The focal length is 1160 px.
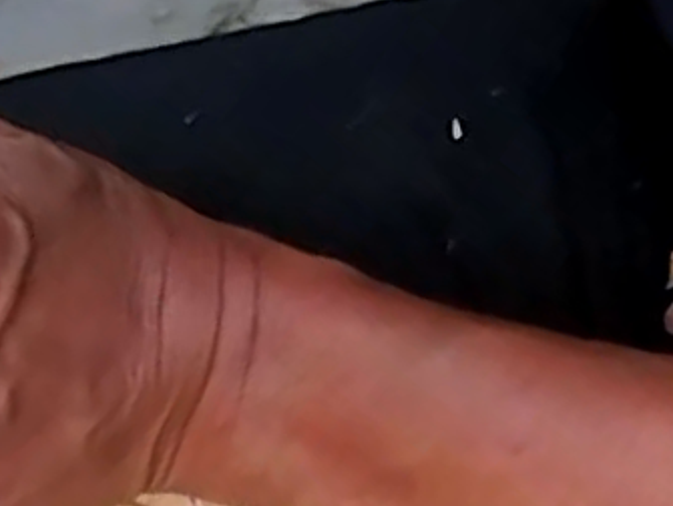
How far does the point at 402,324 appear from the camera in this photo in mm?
248

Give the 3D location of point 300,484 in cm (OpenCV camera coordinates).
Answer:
(-0.8, 5.1, 25.6)

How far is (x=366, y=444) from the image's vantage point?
0.818 ft

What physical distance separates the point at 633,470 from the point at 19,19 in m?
1.06

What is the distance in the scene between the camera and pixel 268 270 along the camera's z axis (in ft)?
0.84

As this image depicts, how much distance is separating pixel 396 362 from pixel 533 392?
0.096 ft

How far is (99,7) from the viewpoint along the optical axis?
1197 millimetres

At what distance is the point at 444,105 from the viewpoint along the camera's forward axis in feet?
1.42

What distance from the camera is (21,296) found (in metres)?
0.21

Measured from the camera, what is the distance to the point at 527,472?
0.783ft

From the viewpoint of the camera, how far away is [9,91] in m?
0.39

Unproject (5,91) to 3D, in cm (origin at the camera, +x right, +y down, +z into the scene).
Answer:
(-11.2, -5.5, 39.6)

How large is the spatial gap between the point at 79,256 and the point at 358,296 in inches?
2.44

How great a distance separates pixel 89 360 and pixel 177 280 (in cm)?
2.8

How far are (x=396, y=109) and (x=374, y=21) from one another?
63 millimetres

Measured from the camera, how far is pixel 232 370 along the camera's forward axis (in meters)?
0.25

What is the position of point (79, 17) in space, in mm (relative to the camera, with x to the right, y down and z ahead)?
(-261, -240, 1186)
